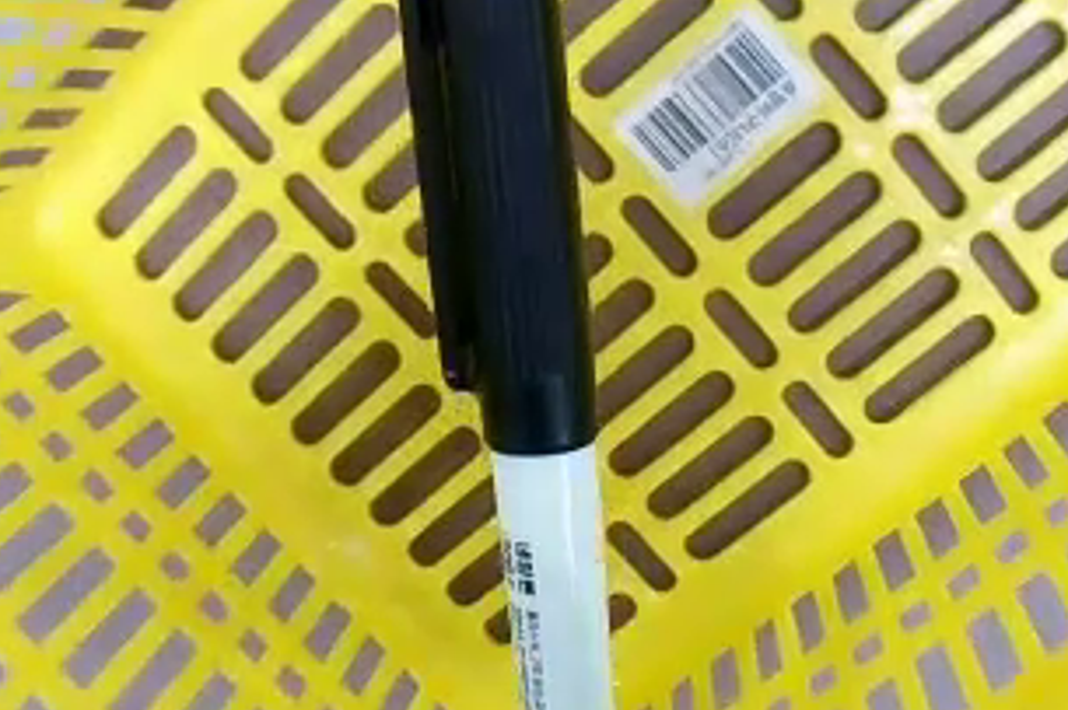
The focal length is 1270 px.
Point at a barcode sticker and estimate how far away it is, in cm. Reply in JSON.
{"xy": [740, 89], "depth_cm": 25.2}
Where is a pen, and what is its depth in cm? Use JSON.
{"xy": [484, 43], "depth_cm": 10.6}
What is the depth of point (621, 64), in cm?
25.7
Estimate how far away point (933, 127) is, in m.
0.25
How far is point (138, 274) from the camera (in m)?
0.29
